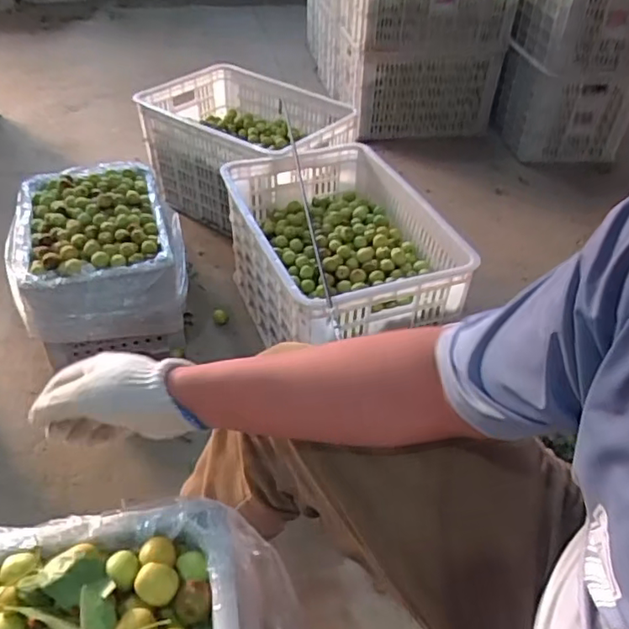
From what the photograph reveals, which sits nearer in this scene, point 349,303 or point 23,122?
point 349,303

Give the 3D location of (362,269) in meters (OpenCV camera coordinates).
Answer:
(0.099, -0.092, 1.193)

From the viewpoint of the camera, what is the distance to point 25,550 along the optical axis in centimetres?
46.4

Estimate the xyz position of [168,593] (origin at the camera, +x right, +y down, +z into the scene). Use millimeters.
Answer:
(-111, 211, 441)

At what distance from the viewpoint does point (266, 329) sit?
1.30 meters

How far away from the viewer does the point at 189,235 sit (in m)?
1.64

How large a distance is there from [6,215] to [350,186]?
1063 millimetres

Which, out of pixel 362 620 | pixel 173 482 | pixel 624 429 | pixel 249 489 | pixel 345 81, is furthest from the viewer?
pixel 345 81

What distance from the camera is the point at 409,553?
0.50 metres

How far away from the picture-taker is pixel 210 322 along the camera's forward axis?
137.6 cm

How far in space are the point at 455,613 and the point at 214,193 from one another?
1329mm

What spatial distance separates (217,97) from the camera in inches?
73.90

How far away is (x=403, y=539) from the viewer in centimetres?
50.0

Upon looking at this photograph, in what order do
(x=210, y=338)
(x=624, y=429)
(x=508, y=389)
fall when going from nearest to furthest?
(x=624, y=429) → (x=508, y=389) → (x=210, y=338)

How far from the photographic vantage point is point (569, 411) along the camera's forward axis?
0.35 metres

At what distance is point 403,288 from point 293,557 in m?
0.49

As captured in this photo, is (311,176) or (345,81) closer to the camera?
(311,176)

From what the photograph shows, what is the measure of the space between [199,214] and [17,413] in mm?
748

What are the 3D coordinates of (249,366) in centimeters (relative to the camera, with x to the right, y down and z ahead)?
(-5.6, 4.5, 50.1)

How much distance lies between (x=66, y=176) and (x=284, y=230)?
1.782 feet

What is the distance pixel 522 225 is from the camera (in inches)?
70.85

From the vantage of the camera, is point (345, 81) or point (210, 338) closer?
point (210, 338)

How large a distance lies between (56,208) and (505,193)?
56.20 inches
